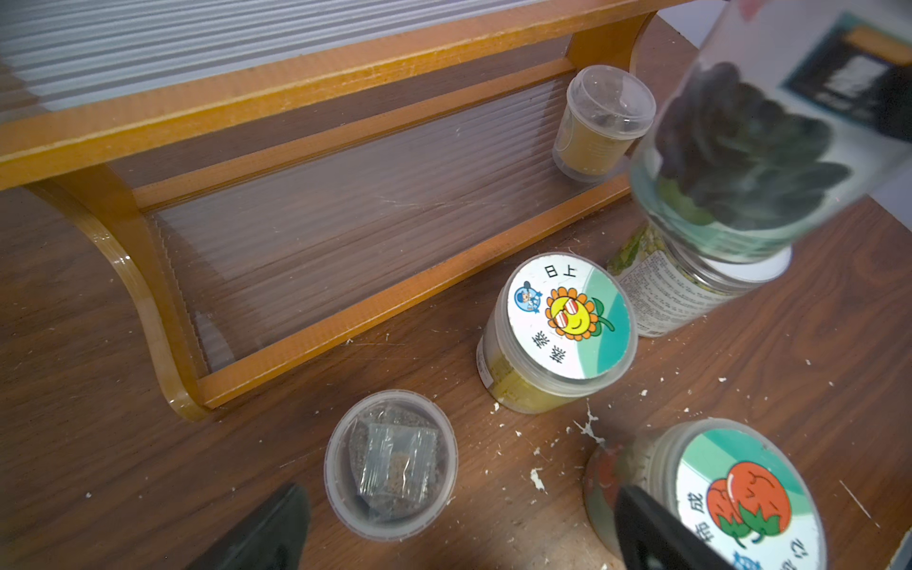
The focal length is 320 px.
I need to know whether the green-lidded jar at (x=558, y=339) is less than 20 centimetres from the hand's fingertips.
yes
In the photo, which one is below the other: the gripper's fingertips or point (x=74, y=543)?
point (x=74, y=543)
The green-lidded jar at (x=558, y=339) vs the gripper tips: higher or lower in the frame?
higher
